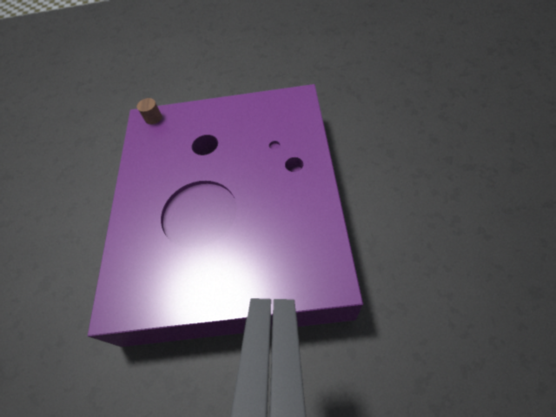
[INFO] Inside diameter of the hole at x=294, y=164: 0.5 inches
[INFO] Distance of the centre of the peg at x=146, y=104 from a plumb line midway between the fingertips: 7.2 inches
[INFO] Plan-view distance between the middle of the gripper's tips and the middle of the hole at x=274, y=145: 4.8 inches
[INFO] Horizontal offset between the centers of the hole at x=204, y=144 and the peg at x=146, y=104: 2.0 inches
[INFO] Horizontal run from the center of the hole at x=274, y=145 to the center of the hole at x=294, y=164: 0.8 inches
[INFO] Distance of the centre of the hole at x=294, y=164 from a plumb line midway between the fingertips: 4.1 inches
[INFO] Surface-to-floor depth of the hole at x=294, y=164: 0.4 inches
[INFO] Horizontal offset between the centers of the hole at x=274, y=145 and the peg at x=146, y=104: 3.8 inches
